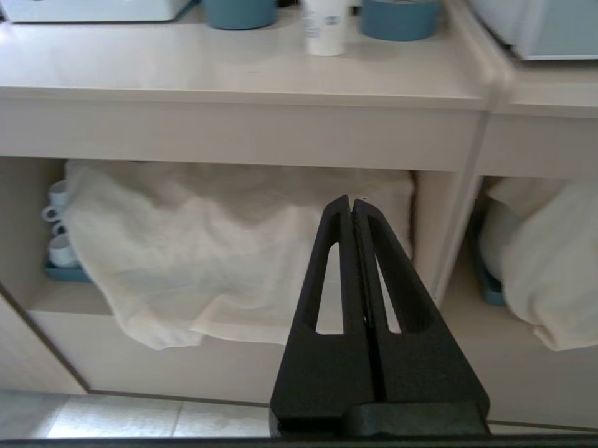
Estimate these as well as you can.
Of pixel 475,81 and pixel 510,404, the one nearer the lens is pixel 475,81.
The z-distance from the camera to pixel 452,106 is 0.455 m.
Looking at pixel 179,398 and pixel 131,54, the one further back is pixel 179,398.
The straight-line distance between pixel 503,30 and pixel 50,428 is 1.325 m.
